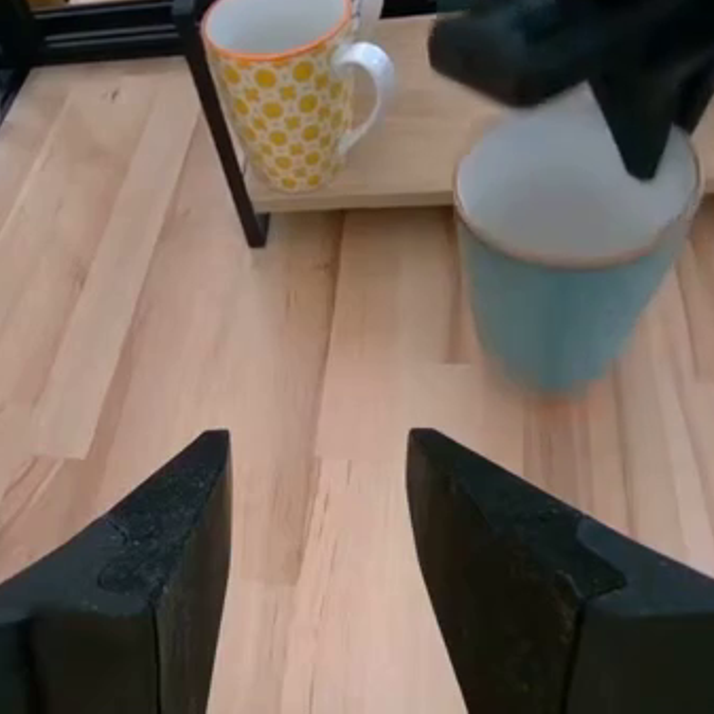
Operator: After turning the image a quarter turn counterclockwise, would the teal mug at (575, 227) sit above or below the white handle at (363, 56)?
Robot: Above
Operator: If you counted objects on each side of the photo's vertical midline, which side's count, right or left, would leave out the teal mug at (575, 227)?
Robot: Left
Operator: Swiping the white handle away from the gripper: left or right, from the camera's view?
Robot: Right
Operator: A scanner reads this picture one horizontal line at a time, beginning with the top line. Which of the teal mug at (575, 227) or the white handle does it reach first?
Robot: The white handle
Operator: If you slide a card upward over the picture from the bottom, which of the white handle or the teal mug at (575, 227) disappears sooner?
Robot: The teal mug
